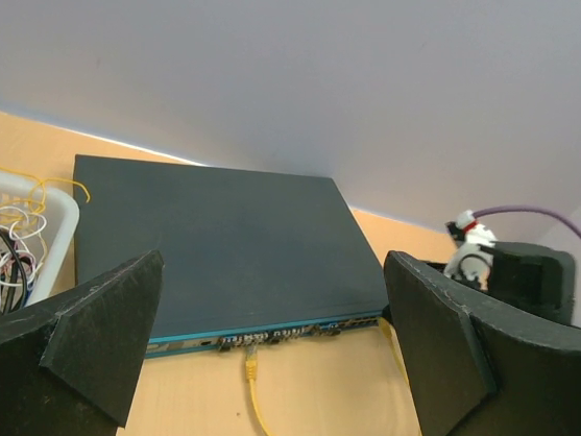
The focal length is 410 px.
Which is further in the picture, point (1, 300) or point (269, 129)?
point (269, 129)

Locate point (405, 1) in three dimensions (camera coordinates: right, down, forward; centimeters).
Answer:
(15.8, -29.8, 55.5)

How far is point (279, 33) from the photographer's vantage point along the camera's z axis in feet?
1.874

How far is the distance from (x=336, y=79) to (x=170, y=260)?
1.201 ft

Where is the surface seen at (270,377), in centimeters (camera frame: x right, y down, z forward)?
(-2.4, 19.3, 49.5)

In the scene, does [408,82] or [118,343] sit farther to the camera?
[408,82]

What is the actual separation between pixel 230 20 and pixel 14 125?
35.8 centimetres

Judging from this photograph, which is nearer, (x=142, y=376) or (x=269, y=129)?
(x=142, y=376)

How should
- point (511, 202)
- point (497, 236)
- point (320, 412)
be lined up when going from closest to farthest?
point (320, 412) < point (511, 202) < point (497, 236)

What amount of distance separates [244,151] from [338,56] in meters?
0.222

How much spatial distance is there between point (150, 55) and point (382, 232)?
0.512 m

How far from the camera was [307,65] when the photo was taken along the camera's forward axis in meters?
0.607

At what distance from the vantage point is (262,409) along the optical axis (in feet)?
1.523

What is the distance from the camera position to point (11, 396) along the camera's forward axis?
70mm

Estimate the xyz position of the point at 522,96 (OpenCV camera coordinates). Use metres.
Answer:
(0.387, -0.203, 0.675)

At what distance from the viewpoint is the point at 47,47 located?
1.824 feet

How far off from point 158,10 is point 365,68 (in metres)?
0.306

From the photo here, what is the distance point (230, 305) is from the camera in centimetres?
49.0

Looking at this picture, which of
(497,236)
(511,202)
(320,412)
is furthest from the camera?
(497,236)

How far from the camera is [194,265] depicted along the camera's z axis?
1.669 ft

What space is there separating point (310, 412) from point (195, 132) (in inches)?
17.86

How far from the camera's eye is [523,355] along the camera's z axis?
6.5 centimetres

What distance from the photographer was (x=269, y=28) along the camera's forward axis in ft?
1.855
